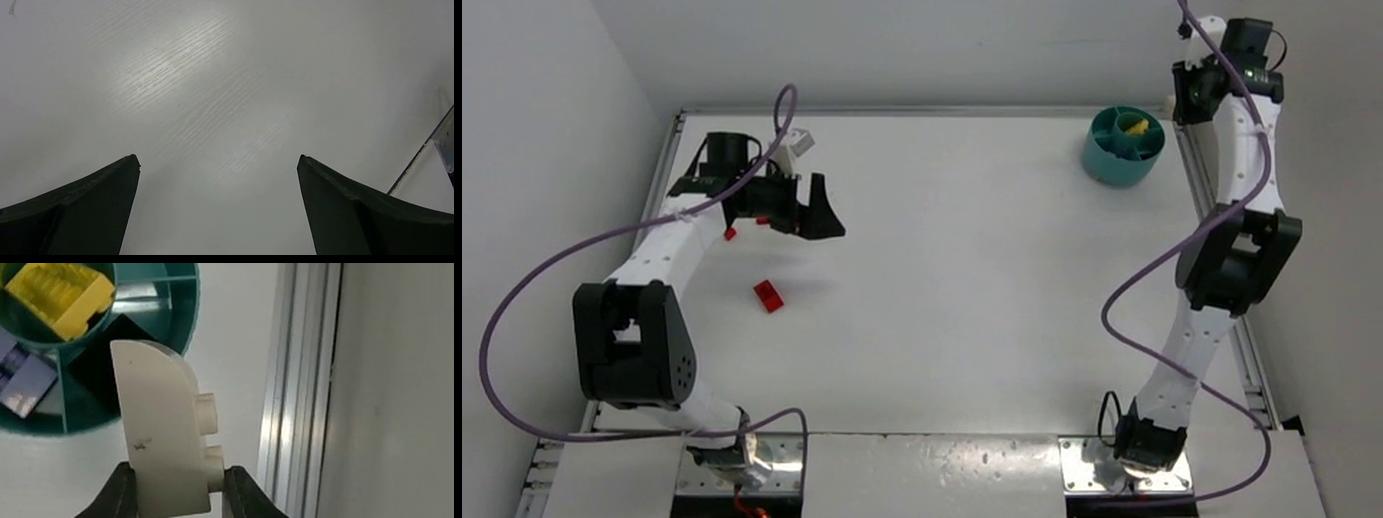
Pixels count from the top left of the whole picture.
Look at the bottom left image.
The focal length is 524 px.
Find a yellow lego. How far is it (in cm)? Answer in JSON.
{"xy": [60, 292], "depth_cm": 24.2}
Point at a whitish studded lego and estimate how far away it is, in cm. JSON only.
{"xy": [166, 432], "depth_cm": 13.3}
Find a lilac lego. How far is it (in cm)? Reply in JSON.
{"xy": [4, 368], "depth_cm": 28.7}
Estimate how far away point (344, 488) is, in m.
0.375
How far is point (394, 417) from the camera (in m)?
0.320
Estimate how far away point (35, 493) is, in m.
0.347
